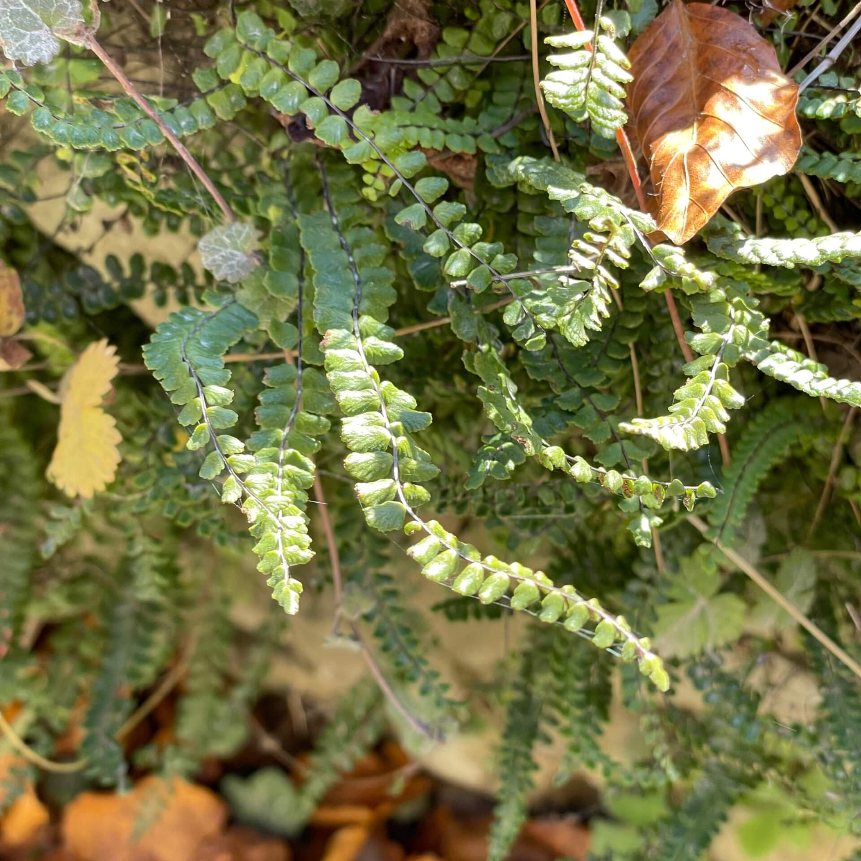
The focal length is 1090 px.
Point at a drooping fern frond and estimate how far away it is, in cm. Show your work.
Position in the image: (394, 430)
Edge pixels: (300, 219), (657, 684)
Apparent size = sqrt((657 - 300)^2 + (684 - 219)^2) = 586 px
Actual size: about 11.6 cm
Depth = focal length * actual size / apparent size = 1090 * 11.6 / 586 = 21.6 cm
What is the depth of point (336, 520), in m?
0.309
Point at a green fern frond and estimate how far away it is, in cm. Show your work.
Position in the image: (590, 78)
Edge pixels: (578, 32), (605, 137)
Apparent size = sqrt((605 - 578)^2 + (137 - 32)^2) = 108 px
Actual size: about 2.2 cm
Depth = focal length * actual size / apparent size = 1090 * 2.2 / 108 = 22.2 cm
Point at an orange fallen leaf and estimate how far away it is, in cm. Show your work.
Position in the image: (87, 424)
Edge pixels: (78, 493), (96, 342)
Apparent size = sqrt((96 - 78)^2 + (493 - 342)^2) = 152 px
Actual size: about 3.9 cm
Depth = focal length * actual size / apparent size = 1090 * 3.9 / 152 = 28.0 cm
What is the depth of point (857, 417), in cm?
28.3
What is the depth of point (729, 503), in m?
0.265
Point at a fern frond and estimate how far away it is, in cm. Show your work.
Position in the image: (206, 405)
Edge pixels: (183, 312), (296, 609)
Apparent size = sqrt((296 - 183)^2 + (609 - 312)^2) = 318 px
Actual size: about 6.5 cm
Depth = focal length * actual size / apparent size = 1090 * 6.5 / 318 = 22.3 cm
